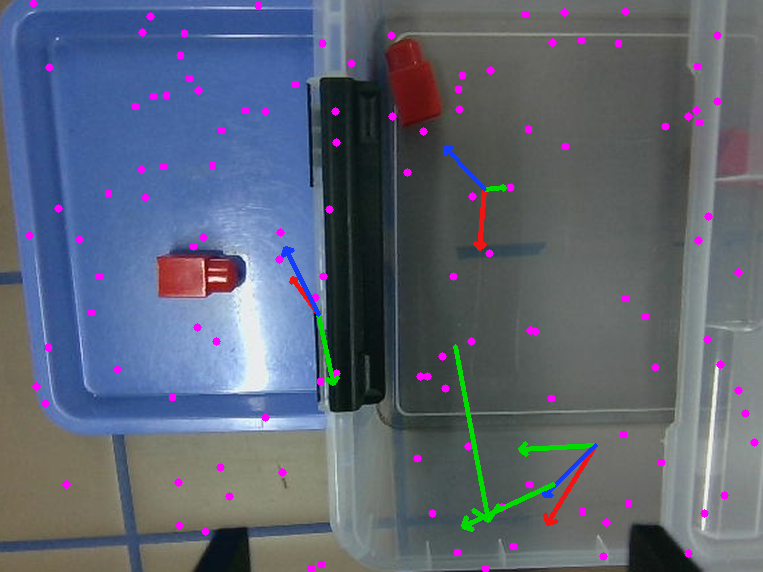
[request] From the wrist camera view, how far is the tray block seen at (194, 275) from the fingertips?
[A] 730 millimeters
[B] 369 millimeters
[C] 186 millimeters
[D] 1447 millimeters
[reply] [B] 369 millimeters
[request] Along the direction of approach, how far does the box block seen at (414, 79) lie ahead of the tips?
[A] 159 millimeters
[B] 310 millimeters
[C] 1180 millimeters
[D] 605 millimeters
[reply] [B] 310 millimeters
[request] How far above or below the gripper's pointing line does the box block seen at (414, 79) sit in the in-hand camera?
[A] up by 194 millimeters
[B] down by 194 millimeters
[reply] [A] up by 194 millimeters
